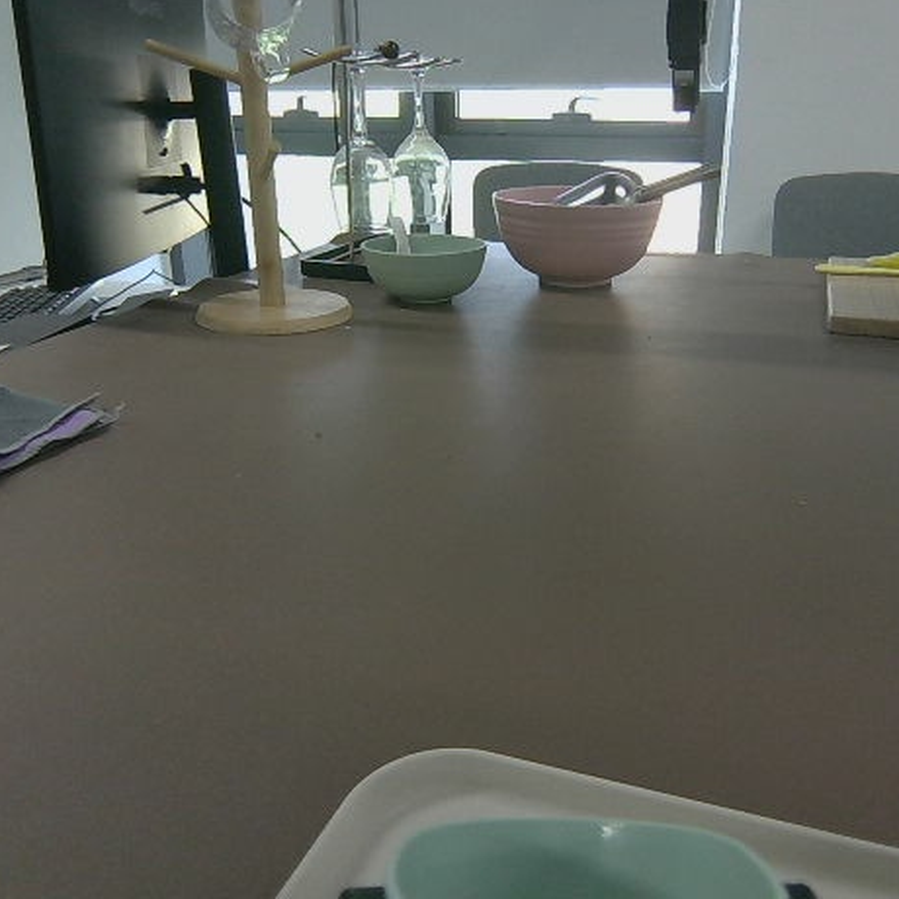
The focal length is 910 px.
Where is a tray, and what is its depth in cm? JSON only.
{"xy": [434, 786], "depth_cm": 28.8}
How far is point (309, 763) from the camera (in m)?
0.308
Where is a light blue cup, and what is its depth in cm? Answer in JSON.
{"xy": [534, 858], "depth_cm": 19.8}
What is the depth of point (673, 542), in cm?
45.8
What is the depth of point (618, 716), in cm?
33.1
